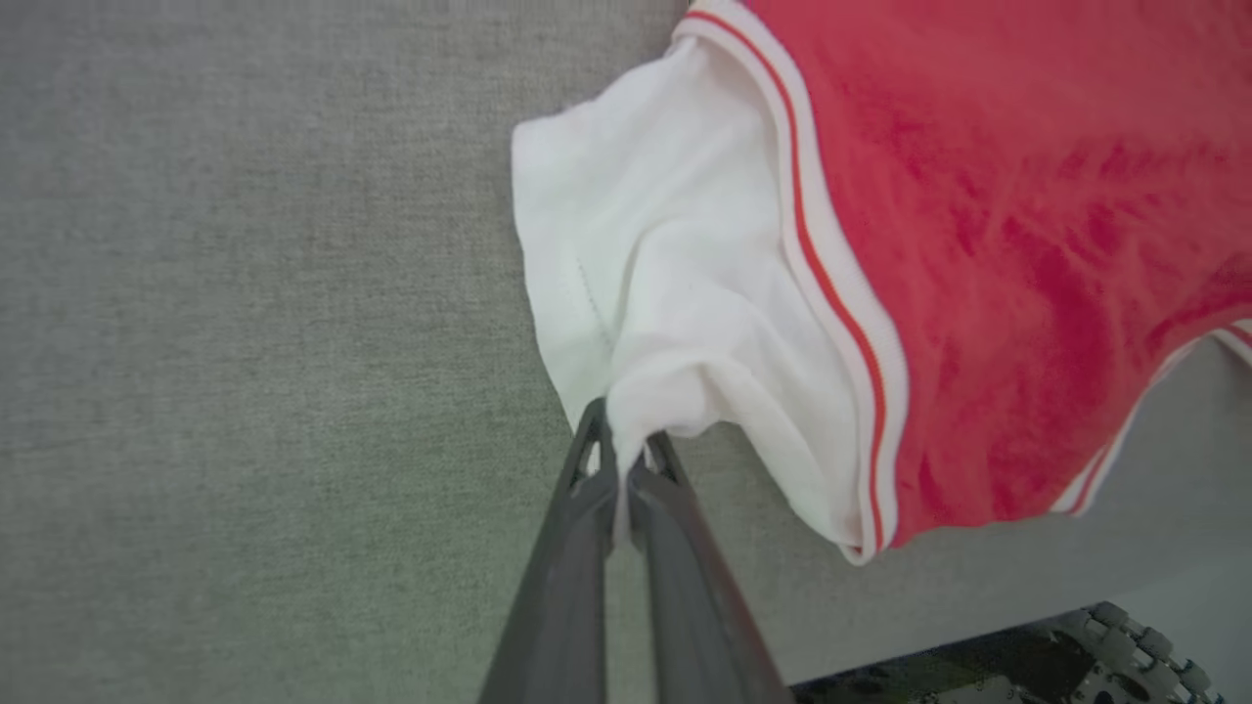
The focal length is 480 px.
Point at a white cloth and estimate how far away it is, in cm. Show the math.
Pixel: (689, 187)
Edges: (544, 359), (796, 284)
Size in pixels = √((796 - 544)² + (359 - 284)²) = 263 px
Real size ≈ 6.6 cm
Distance = focal length × real size / size in pixels = 480 × 6.6 / 263 = 12.0 cm
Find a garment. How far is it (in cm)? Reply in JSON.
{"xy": [884, 218], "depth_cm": 12.9}
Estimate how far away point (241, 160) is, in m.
0.112
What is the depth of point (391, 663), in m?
0.112
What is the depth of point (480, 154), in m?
0.120
